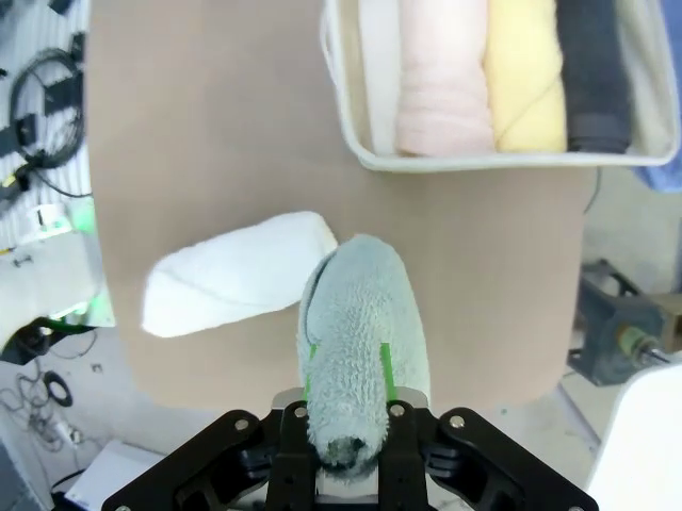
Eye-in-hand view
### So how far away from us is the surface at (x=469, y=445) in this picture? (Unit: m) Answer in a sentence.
The camera's distance to the surface at (x=469, y=445) comes out to 0.090 metres.

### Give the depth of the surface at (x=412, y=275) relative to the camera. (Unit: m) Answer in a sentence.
From the viewpoint of this photo, the surface at (x=412, y=275) is 0.417 metres away.

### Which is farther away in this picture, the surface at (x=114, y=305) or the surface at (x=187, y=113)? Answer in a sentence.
Depth comparison of the surface at (x=114, y=305) and the surface at (x=187, y=113): the farther is the surface at (x=114, y=305).

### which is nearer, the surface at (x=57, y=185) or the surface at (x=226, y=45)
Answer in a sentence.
Between the surface at (x=57, y=185) and the surface at (x=226, y=45), the one more in the foreground is the surface at (x=226, y=45).

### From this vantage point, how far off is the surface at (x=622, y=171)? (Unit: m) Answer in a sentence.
The surface at (x=622, y=171) is at a depth of 1.163 metres.

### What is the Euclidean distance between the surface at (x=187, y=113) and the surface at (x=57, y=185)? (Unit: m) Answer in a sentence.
The surface at (x=57, y=185) lies at a distance from the surface at (x=187, y=113) of about 0.401 metres.

